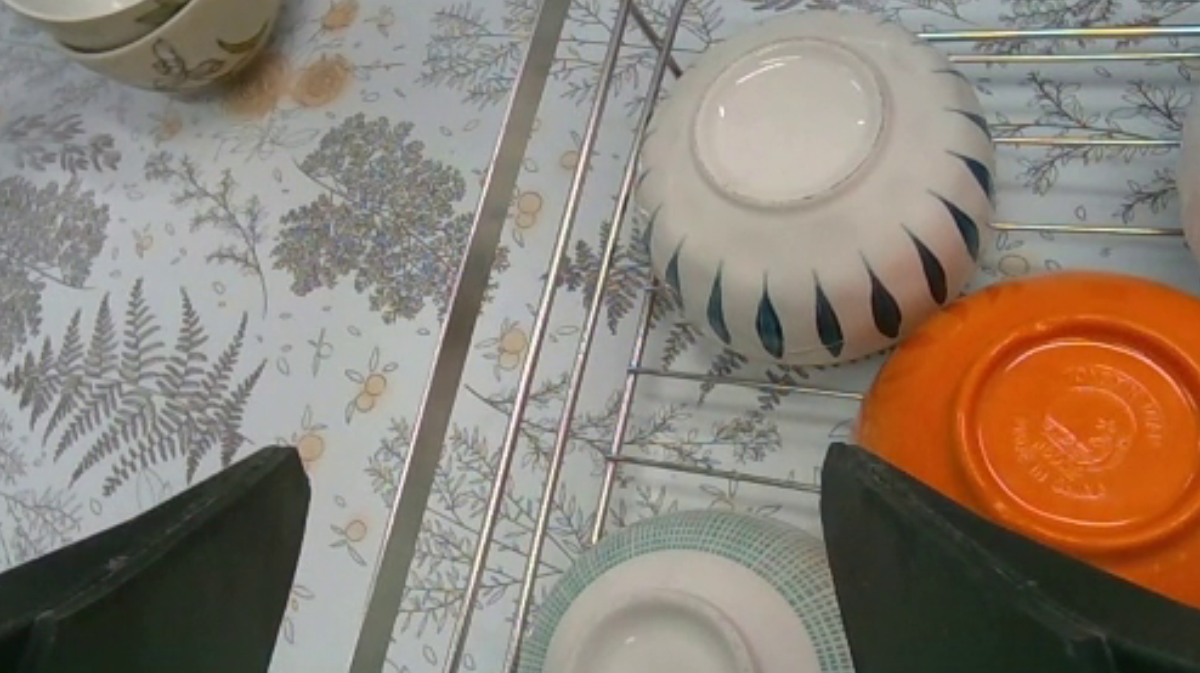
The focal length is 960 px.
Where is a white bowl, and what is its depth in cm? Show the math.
Pixel: (819, 159)
Edges: (637, 188), (989, 188)
Size in pixels = 989 - 637 = 352 px
Actual size: about 10.0 cm
Distance = focal length * actual size / size in pixels = 960 * 10.0 / 352 = 27.3 cm
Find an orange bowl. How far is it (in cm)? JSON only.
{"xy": [1111, 419], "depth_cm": 20.8}
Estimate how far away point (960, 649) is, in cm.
9.7
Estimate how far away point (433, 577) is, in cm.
34.3
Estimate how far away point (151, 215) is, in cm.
46.5
